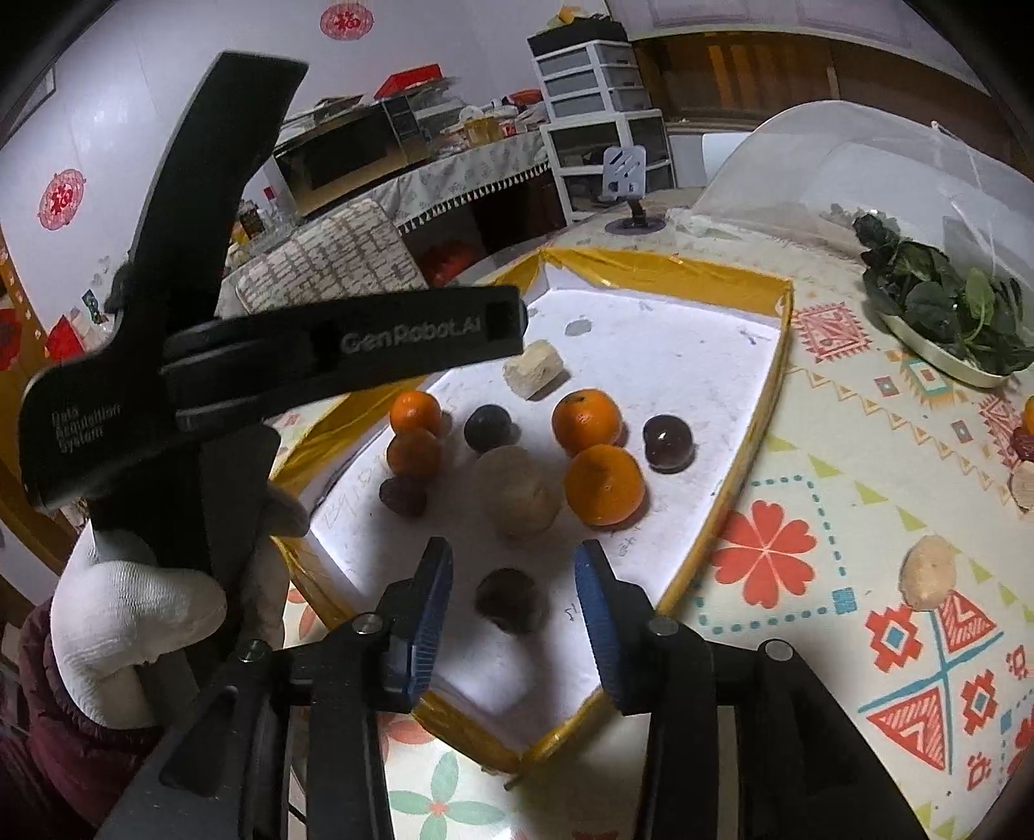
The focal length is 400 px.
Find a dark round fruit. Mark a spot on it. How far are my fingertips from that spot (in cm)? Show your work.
Where the fingertips would meet: at (514, 555), depth ≈ 12.9 cm
Dark round fruit: at (665, 435), depth ≈ 18.0 cm
Forward = object depth - fingertip depth = 18.0 - 12.9 = 5.1 cm
Right of the fingertips ≈ 7.3 cm
Down from the fingertips ≈ -4.1 cm
Straight-line distance = √(forward² + right² + down²) = √(5.1² + 7.3² + (-4.1)²) = 9.8 cm
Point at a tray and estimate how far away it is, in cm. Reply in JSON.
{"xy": [508, 698], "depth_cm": 13.7}
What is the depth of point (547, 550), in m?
0.181
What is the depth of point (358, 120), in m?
0.873
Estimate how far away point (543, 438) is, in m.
0.231
